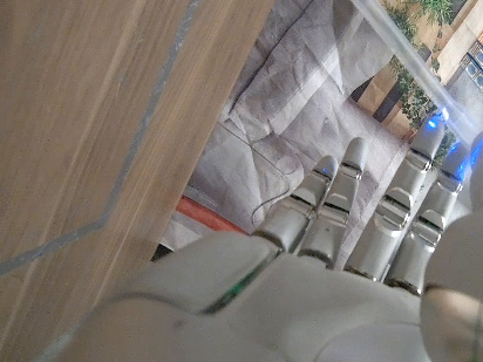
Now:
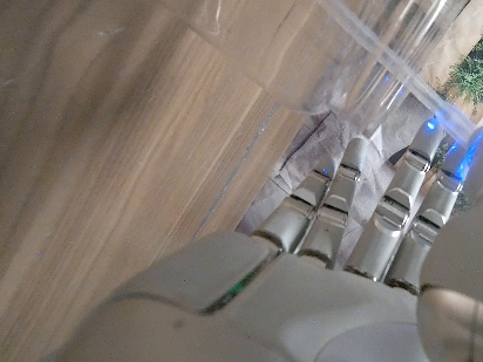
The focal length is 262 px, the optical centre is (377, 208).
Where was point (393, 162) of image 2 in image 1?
[356, 99]
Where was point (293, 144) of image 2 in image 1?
[240, 82]
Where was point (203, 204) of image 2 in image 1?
[117, 135]
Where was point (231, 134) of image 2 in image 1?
[124, 35]
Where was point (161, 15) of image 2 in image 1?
out of view
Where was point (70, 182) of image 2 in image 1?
out of view
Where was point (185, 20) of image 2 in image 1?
out of view
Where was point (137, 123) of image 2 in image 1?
out of view
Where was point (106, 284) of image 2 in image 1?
out of view
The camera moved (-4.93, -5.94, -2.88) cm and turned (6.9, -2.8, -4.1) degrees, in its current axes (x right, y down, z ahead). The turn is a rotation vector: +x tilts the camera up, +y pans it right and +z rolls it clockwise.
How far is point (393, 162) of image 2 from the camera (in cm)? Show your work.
In image 1: (356, 99)
Lens distortion: small, but non-square pixels can throw off triangulation
Depth: about 71.3 cm
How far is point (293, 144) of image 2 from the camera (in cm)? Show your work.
In image 1: (240, 82)
Lens distortion: small, but non-square pixels can throw off triangulation
Depth: about 65.7 cm
